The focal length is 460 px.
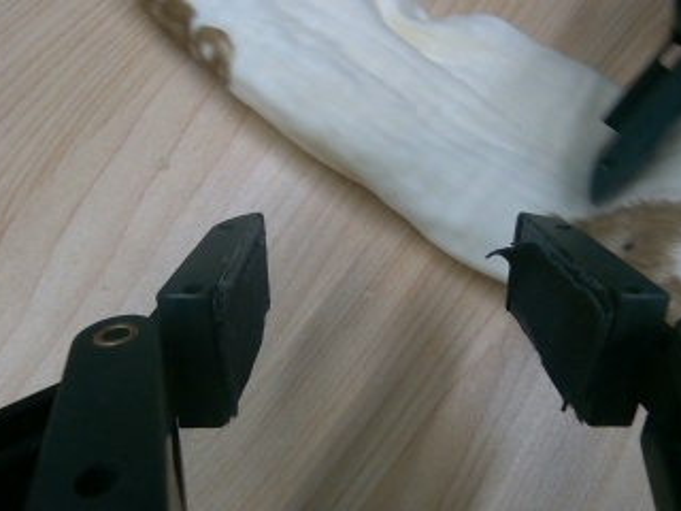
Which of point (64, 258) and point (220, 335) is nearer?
point (220, 335)

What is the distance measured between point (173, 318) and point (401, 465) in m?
0.072

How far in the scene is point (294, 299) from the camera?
130mm

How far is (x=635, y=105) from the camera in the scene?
11.4cm

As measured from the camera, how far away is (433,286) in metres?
0.131

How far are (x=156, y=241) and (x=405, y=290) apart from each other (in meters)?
0.073

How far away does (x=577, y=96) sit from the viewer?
13.8cm

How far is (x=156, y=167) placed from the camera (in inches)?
5.68

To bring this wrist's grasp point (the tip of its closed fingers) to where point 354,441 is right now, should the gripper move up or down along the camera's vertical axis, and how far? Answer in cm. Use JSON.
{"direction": "down", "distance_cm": 4.5}

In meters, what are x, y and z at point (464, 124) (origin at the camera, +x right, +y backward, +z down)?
(0.036, -0.133, -0.038)

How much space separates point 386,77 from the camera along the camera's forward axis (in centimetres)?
14.2

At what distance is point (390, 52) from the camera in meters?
0.146

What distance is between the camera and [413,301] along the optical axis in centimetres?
12.9

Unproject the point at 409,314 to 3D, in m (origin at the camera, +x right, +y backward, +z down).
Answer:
(0.019, -0.128, 0.016)

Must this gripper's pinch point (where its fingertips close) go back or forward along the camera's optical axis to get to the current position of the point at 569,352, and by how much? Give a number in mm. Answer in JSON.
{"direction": "back", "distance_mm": 35}

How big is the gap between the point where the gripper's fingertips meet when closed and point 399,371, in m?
0.031

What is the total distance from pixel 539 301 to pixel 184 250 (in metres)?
0.097

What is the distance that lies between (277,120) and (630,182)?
0.099 m

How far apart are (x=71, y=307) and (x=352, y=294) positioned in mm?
77

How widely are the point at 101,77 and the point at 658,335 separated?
171 mm

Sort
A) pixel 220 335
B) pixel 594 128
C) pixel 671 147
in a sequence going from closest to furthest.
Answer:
1. pixel 220 335
2. pixel 671 147
3. pixel 594 128

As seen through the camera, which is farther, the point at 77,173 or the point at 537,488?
the point at 77,173

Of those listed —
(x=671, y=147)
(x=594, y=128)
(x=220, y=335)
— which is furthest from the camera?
(x=594, y=128)

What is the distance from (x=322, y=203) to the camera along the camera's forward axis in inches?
5.52

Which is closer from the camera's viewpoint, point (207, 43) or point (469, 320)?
point (469, 320)

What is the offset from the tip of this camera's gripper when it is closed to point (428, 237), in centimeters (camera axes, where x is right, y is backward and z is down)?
(1.1, -2.2, -0.7)

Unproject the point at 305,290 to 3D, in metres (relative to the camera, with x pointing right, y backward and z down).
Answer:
(-0.010, -0.130, 0.010)
